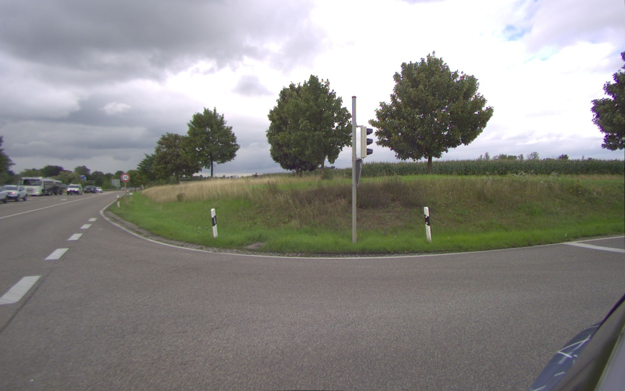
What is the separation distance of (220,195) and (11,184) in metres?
30.7

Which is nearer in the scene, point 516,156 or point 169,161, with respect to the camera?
point 516,156

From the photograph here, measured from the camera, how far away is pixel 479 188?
557 inches

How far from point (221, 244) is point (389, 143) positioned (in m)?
20.2

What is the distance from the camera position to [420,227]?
11176 millimetres

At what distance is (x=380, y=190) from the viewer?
515 inches

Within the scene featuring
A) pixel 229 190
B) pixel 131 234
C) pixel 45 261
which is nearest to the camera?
pixel 45 261

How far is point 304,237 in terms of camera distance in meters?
8.67

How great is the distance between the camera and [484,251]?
774cm

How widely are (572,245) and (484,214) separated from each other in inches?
177

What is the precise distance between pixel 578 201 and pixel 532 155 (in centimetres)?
2638

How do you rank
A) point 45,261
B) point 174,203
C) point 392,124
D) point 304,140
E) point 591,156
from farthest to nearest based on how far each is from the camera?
point 591,156 → point 392,124 → point 174,203 → point 304,140 → point 45,261

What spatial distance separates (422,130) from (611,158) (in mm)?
29586

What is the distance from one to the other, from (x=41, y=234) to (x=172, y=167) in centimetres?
4801

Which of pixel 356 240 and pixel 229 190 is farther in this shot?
pixel 229 190

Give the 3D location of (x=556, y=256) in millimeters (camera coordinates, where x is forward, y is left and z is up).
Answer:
(7004, -5373, -1360)

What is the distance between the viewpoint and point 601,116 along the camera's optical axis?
26001 millimetres

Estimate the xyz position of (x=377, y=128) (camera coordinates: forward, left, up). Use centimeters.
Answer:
(2754, -589, 516)

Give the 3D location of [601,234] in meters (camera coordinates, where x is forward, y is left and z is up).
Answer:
(9.94, -9.02, -1.27)

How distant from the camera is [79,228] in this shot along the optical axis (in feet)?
38.1

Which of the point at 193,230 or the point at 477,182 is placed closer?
the point at 193,230

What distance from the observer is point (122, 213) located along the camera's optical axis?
18013 millimetres

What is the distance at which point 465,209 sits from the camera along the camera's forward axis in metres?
12.9
